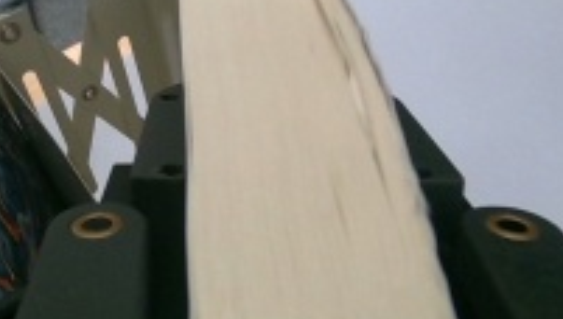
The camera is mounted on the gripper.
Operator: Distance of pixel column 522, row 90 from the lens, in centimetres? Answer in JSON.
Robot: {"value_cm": 42.2}
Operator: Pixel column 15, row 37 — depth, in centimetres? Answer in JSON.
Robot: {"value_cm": 24.7}
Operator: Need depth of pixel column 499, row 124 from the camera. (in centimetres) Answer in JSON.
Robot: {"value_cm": 40.3}
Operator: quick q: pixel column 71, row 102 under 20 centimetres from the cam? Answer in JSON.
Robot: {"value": false}
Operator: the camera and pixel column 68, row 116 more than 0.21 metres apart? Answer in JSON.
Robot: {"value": true}
